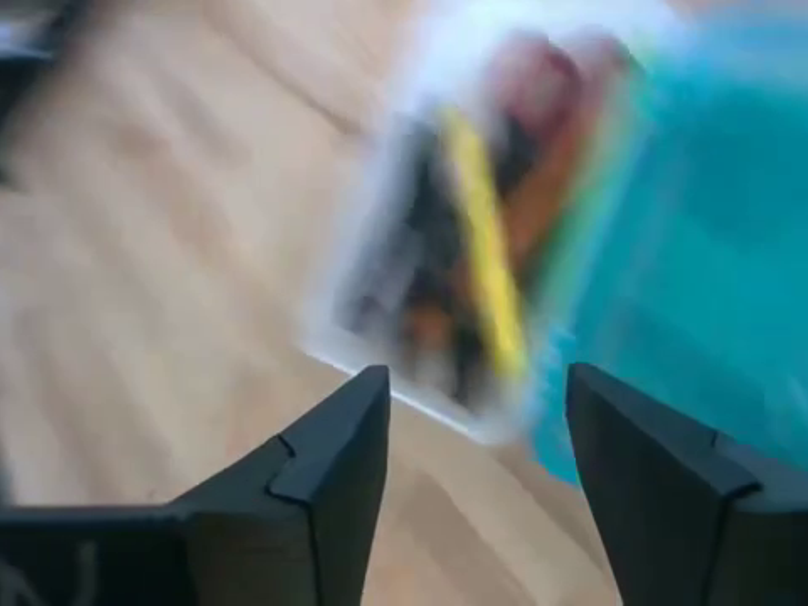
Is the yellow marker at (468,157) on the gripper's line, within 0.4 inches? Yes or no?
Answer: No
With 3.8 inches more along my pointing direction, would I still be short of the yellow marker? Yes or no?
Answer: Yes
